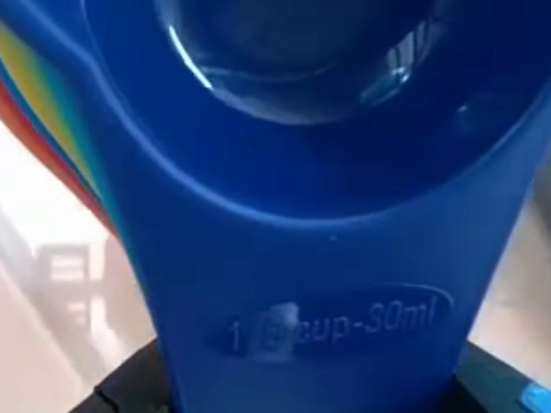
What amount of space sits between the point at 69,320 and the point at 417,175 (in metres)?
0.174

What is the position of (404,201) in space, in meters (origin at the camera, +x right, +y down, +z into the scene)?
(0.013, 0.000, 0.064)

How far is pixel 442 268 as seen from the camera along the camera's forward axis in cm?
6.8

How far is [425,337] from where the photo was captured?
72 mm

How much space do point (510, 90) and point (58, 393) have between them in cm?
19.1

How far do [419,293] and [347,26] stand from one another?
0.031m

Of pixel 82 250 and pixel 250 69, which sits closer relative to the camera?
pixel 250 69

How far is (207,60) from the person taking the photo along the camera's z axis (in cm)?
6.5

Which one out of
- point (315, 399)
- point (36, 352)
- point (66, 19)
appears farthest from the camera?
point (36, 352)

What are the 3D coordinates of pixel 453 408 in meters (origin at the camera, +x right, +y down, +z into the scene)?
(0.022, 0.025, 0.075)

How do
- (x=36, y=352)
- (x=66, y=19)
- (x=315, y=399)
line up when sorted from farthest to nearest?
(x=36, y=352) > (x=315, y=399) > (x=66, y=19)

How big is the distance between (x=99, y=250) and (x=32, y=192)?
0.101 feet

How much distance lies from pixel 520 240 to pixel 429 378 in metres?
0.183

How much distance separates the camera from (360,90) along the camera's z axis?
6.9cm

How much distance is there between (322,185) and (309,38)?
1.7 centimetres

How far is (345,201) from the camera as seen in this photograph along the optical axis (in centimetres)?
6.3

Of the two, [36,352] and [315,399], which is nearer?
[315,399]

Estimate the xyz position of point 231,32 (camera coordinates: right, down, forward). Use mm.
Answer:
(-5, -19, 65)

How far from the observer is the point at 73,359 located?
0.208 metres

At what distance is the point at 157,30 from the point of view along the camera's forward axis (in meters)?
0.061

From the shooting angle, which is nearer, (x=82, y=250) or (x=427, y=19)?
(x=427, y=19)

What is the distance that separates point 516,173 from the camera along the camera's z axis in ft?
0.216

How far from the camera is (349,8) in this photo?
0.067 metres
